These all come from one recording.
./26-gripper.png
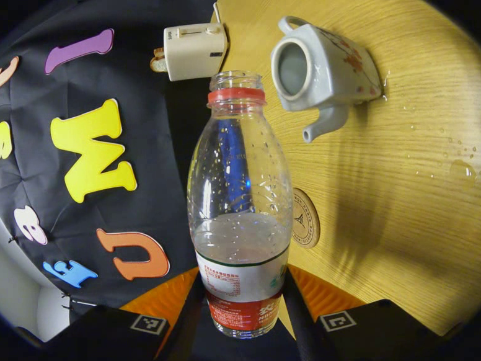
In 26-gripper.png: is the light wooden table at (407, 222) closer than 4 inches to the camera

no

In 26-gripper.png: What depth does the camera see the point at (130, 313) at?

about 2.5 inches

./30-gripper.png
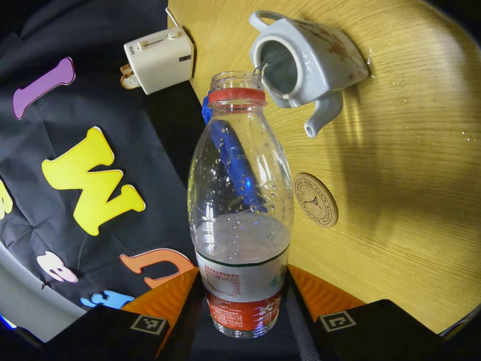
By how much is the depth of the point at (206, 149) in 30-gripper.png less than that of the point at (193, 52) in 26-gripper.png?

9.5 inches

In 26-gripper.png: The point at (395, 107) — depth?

about 4.5 inches

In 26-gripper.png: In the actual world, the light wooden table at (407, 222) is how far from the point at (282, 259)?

about 4.8 inches

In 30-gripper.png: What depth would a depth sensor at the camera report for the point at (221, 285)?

about 3.8 inches

